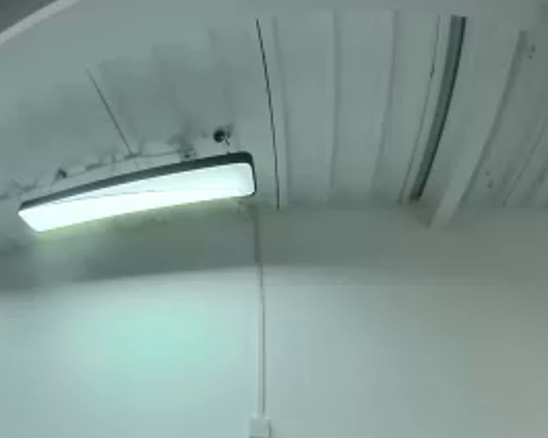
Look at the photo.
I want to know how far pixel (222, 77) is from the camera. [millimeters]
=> 1359 millimeters
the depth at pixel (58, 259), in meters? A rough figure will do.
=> 1.75 meters
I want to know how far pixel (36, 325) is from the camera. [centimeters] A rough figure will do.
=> 142 centimeters
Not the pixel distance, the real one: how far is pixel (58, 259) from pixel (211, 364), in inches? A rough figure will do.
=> 51 inches
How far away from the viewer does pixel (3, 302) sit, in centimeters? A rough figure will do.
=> 152 centimeters
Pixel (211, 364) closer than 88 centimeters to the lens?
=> no
